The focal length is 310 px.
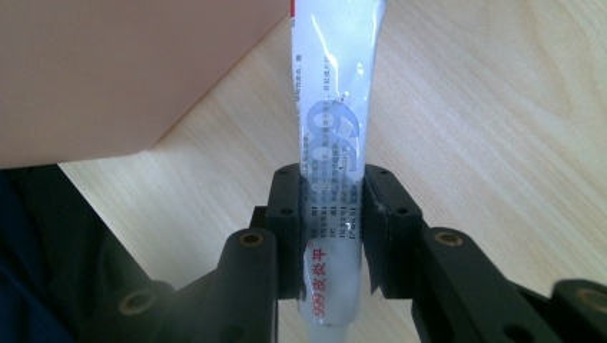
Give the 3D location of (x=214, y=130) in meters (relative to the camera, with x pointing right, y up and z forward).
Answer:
(-0.051, 0.023, 0.180)

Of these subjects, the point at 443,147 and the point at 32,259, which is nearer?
the point at 443,147

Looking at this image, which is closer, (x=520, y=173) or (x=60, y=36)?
(x=60, y=36)

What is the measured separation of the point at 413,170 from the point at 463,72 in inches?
2.18

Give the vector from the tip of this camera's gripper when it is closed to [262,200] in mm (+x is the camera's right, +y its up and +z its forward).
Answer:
(-32, -11, 68)

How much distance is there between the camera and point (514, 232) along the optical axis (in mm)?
162

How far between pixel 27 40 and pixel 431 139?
161 mm

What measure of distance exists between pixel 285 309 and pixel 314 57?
0.494 feet

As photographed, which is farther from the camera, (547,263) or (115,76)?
(547,263)

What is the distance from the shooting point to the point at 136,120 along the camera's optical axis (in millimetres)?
146

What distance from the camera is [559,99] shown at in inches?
5.93

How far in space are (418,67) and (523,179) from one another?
78 millimetres

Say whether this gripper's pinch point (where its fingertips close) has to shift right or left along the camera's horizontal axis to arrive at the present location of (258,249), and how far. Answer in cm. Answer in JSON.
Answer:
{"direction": "left", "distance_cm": 1.9}

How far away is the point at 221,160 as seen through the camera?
182mm

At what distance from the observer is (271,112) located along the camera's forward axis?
0.173 meters

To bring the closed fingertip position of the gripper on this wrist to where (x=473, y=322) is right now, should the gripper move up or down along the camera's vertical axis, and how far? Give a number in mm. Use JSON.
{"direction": "down", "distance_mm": 17}

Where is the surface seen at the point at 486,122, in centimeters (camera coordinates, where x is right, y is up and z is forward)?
(9.3, 2.5, 15.7)

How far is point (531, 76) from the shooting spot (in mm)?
151

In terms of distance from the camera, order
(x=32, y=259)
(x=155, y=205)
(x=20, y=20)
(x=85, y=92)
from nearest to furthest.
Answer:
(x=20, y=20) → (x=85, y=92) → (x=155, y=205) → (x=32, y=259)

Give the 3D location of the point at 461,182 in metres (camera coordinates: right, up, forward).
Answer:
(0.083, -0.006, 0.163)

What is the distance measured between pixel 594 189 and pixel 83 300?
35.4cm

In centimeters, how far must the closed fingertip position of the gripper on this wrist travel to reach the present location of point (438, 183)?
8.2

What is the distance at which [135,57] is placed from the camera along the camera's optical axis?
109mm

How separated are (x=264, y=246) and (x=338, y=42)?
0.057m

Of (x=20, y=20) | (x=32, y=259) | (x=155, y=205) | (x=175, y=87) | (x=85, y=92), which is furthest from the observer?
(x=32, y=259)

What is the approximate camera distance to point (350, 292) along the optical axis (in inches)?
3.83

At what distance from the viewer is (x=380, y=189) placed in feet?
0.287
